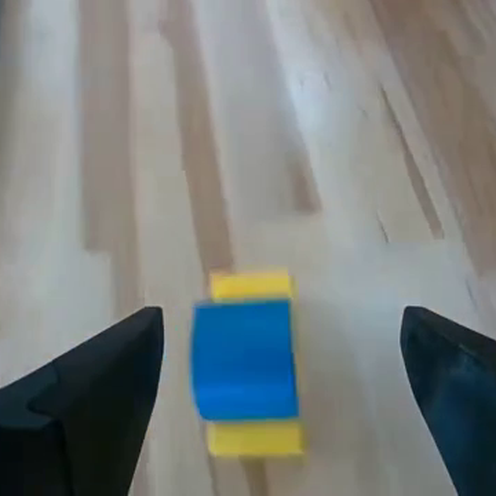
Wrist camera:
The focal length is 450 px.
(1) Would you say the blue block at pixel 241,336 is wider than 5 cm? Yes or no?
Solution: No
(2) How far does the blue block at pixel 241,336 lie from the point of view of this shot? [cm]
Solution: Approximately 12.9 cm.
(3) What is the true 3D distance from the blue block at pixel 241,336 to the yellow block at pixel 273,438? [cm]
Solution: Estimated: 3.5 cm.
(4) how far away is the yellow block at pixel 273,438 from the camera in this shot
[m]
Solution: Looks like 0.137 m.
